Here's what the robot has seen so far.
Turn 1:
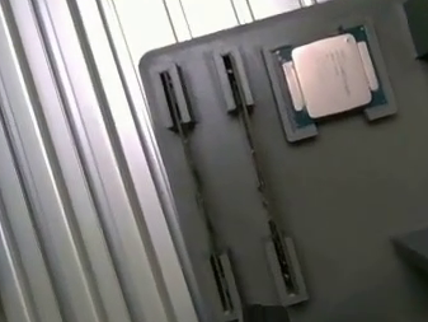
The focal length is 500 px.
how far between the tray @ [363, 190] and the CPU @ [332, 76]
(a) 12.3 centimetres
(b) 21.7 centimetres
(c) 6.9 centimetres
(c) 6.9 centimetres
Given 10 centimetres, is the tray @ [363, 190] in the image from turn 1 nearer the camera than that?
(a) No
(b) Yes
(a) No
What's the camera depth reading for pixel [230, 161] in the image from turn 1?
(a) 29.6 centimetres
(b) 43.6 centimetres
(a) 29.6 centimetres
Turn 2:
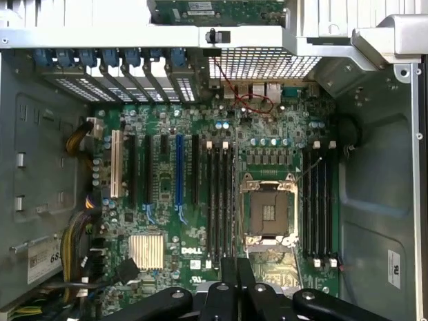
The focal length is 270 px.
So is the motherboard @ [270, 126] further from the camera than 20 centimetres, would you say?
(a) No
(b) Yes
(b) Yes
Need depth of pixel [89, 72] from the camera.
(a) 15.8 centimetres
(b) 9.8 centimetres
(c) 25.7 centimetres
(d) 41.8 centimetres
(c) 25.7 centimetres
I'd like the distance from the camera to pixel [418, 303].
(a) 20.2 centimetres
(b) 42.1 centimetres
(a) 20.2 centimetres
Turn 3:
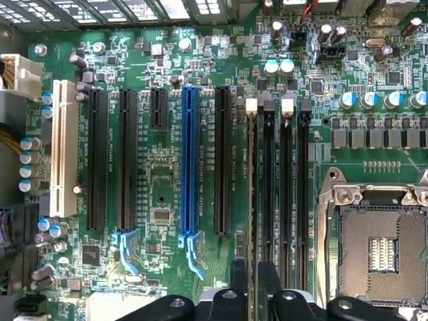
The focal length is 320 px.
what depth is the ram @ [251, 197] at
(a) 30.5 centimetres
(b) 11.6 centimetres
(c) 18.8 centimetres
(c) 18.8 centimetres
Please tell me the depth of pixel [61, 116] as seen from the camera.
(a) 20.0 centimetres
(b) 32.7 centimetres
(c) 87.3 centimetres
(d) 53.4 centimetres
(a) 20.0 centimetres
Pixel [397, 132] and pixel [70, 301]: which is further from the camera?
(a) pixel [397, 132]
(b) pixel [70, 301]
(b) pixel [70, 301]
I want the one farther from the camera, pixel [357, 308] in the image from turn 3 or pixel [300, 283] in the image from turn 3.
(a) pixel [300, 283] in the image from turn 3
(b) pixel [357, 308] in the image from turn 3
(a) pixel [300, 283] in the image from turn 3
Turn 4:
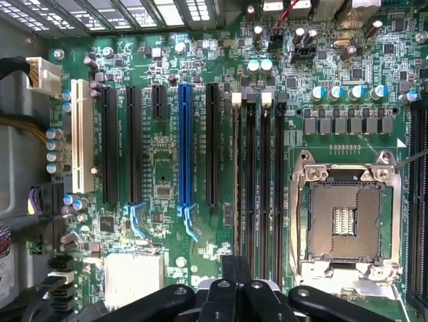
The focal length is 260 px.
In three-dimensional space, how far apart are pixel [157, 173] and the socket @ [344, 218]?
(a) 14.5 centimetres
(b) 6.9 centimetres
(a) 14.5 centimetres
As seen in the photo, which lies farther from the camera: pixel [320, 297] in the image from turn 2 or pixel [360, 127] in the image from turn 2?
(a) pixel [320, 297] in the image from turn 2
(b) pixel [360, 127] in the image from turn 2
(b) pixel [360, 127] in the image from turn 2
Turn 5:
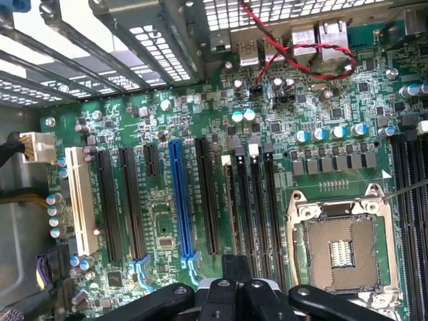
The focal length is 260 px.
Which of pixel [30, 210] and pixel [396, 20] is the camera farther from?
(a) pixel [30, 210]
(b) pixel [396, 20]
(a) pixel [30, 210]
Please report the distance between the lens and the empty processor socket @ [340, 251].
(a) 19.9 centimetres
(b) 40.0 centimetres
(a) 19.9 centimetres
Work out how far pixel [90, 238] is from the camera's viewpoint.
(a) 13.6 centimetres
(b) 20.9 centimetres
(b) 20.9 centimetres
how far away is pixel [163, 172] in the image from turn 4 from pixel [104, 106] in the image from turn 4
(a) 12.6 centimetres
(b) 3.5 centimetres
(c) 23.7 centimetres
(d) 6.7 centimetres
(d) 6.7 centimetres
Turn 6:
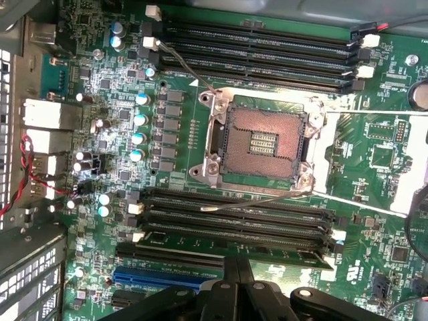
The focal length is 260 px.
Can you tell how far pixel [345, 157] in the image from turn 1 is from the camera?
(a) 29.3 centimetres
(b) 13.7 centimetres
(a) 29.3 centimetres
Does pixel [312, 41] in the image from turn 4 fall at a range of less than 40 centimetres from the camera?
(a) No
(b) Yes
(b) Yes
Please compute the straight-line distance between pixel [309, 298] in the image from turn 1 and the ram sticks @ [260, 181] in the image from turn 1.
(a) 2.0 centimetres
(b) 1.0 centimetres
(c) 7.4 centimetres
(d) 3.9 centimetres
(c) 7.4 centimetres
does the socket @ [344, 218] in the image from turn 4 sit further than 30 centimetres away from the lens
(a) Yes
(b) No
(b) No
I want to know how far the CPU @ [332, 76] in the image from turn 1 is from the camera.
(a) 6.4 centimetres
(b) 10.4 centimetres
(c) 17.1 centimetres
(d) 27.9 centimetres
(d) 27.9 centimetres
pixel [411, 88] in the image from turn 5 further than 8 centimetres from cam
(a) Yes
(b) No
(a) Yes
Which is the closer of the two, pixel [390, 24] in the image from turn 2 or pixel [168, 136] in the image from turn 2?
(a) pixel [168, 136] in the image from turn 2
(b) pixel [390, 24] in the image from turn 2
(b) pixel [390, 24] in the image from turn 2
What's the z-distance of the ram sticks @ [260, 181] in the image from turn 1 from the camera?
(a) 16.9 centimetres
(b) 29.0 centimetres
(b) 29.0 centimetres
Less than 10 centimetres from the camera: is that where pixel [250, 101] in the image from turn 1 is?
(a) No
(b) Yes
(a) No
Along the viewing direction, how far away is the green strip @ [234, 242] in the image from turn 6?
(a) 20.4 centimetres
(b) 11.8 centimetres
(a) 20.4 centimetres
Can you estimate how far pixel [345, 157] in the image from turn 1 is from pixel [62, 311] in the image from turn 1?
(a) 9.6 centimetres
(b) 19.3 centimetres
(b) 19.3 centimetres
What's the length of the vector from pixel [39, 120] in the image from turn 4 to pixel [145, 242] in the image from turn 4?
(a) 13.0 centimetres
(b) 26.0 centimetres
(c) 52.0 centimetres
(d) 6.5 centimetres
(a) 13.0 centimetres
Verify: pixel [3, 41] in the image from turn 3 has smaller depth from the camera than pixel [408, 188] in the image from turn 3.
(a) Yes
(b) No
(b) No
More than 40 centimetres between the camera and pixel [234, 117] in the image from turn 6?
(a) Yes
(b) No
(b) No
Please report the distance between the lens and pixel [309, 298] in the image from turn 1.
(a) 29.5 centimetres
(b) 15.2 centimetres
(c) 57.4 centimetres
(a) 29.5 centimetres
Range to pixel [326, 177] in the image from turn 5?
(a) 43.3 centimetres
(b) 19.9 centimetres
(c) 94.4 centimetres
(b) 19.9 centimetres
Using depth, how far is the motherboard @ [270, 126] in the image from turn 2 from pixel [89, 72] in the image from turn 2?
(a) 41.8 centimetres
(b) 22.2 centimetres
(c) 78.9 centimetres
(b) 22.2 centimetres
